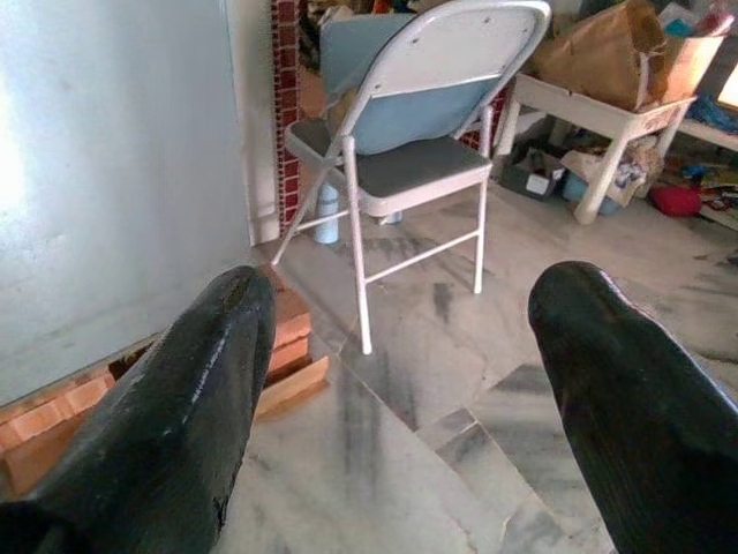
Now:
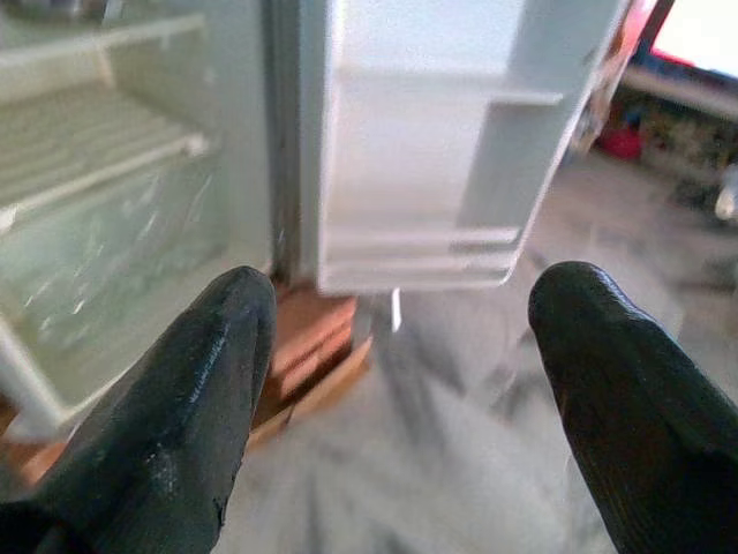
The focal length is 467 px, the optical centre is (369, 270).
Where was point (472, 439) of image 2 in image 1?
[408, 476]
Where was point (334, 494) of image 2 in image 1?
[251, 503]
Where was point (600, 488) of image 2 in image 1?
on the gripper
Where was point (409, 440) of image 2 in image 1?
[342, 465]
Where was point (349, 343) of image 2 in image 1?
[306, 359]
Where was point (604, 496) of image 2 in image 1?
on the gripper
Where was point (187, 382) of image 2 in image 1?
on the gripper
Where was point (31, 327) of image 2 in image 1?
out of view
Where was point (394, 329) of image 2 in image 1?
[365, 354]
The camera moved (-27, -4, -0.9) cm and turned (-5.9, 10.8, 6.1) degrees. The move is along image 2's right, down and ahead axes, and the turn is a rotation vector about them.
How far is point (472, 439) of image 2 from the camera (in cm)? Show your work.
Same point in image 1: (408, 476)
Lens distortion: small
Corrected for the turn = (408, 476) rotated by (5.9, -10.8, -6.1) degrees = (338, 420)
Disparity in x = 338 − 472 = -134 px
Pixels from centre = 338 − 369 = -31 px
Depth = (focal length × move right − pixels from centre × move ahead) / disparity = (467 × (-27) − (-31) × (-0.9)) / (-134) = (-12609 − 27.9) / (-134) = -12636.9 / (-134) = 94.3 cm
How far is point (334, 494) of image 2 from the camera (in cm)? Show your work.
Same point in image 1: (251, 503)
Lens distortion: small
Corrected for the turn = (251, 503) rotated by (5.9, -10.8, -6.1) degrees = (184, 474)
Disparity in x = 184 − 334 = -150 px
Pixels from centre = 184 − 369 = -185 px
Depth = (focal length × move right − pixels from centre × move ahead) / disparity = (467 × (-27) − (-185) × (-0.9)) / (-150) = (-12609 − 166.5) / (-150) = -12775.5 / (-150) = 85.2 cm
